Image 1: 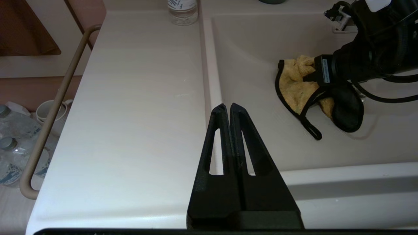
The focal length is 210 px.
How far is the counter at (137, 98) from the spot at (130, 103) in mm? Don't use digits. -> Thirteen millimetres
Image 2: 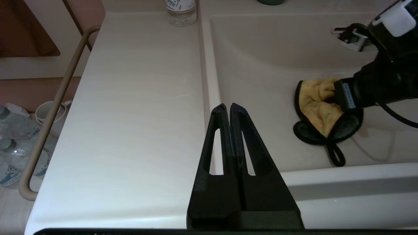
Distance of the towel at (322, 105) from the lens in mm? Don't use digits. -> Three hundred eighty-five millimetres
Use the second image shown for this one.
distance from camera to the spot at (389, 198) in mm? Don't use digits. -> Two hundred seventy-eight millimetres
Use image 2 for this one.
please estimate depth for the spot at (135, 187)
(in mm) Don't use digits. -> Two hundred sixty-four millimetres
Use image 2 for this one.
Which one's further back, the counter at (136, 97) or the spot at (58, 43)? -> The spot at (58, 43)
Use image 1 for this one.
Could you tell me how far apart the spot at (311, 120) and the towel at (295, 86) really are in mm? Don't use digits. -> Seventy-seven millimetres
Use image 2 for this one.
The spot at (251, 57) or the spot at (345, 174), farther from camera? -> The spot at (251, 57)
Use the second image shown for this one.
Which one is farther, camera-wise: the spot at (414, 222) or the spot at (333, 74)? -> The spot at (333, 74)
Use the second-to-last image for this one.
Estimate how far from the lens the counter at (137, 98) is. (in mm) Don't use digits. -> Three hundred forty-eight millimetres
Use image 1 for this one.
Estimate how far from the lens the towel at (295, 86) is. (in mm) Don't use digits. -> Four hundred nineteen millimetres
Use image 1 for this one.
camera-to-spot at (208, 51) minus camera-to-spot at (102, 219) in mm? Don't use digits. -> One hundred ten millimetres
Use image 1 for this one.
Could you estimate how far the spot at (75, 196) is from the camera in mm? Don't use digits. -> Two hundred fifty-three millimetres
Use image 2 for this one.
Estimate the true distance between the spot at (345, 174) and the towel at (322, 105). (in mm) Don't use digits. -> One hundred eighty-five millimetres
